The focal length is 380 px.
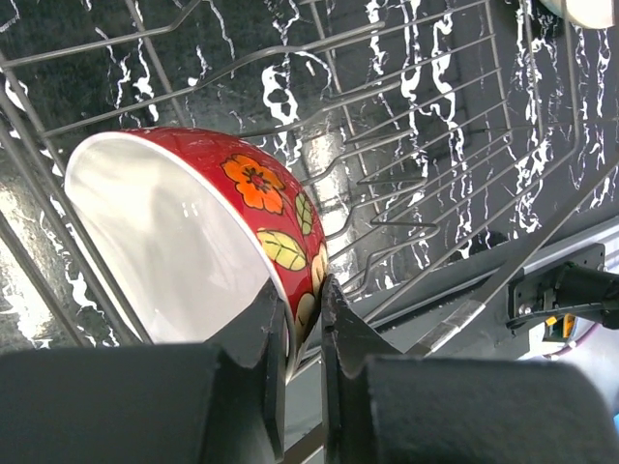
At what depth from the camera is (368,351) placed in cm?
7.7

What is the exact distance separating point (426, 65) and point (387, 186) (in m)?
0.115

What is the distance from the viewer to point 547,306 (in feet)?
1.522

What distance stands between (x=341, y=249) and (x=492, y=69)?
24.7 cm

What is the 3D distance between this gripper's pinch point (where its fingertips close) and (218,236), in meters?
0.053

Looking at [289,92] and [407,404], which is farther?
[289,92]

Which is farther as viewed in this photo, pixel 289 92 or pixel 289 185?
pixel 289 92

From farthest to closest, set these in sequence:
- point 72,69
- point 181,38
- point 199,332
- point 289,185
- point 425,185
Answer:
point 425,185 → point 181,38 → point 72,69 → point 199,332 → point 289,185

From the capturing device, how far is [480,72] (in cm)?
37.3

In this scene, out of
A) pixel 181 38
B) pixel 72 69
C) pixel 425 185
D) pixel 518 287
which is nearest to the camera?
pixel 72 69

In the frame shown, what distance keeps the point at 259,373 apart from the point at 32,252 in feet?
0.724

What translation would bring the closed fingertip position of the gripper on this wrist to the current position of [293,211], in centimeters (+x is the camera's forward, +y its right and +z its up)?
(-1.5, -0.4, 2.8)

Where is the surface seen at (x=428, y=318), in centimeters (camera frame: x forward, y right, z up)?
(39.2, 12.3, -8.6)

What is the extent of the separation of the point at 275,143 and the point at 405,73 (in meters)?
0.140

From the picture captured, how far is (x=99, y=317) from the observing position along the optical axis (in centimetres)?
24.6

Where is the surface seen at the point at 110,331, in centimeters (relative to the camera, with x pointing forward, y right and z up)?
(25.0, -13.4, -6.4)

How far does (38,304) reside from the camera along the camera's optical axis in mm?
229

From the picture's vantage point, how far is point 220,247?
17.9cm

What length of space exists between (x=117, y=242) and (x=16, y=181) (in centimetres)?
9.5

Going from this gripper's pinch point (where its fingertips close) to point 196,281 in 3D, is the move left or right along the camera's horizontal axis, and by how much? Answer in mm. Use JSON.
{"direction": "left", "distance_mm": 54}

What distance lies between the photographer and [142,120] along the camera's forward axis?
24.0cm

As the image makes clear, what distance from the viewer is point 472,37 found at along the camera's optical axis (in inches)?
14.19

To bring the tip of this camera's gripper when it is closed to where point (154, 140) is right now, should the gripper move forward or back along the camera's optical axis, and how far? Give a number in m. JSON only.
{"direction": "back", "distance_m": 0.025}

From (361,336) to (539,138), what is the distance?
1.468ft

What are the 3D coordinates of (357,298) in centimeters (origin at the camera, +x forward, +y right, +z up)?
(34.5, 4.2, -5.7)

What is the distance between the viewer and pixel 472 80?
368 mm
